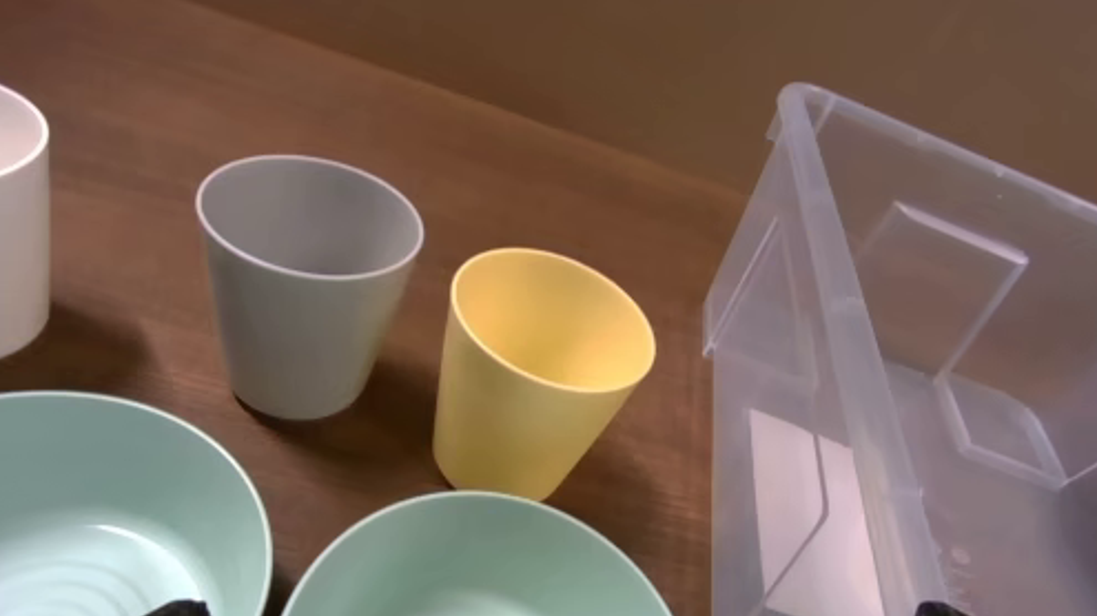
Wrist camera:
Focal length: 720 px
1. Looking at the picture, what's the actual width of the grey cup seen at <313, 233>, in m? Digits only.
0.069
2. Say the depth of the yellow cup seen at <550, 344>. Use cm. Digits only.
30.1
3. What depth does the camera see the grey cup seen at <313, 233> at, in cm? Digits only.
29.3
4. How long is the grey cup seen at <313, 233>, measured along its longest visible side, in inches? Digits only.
3.9
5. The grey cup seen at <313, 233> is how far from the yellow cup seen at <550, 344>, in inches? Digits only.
4.2
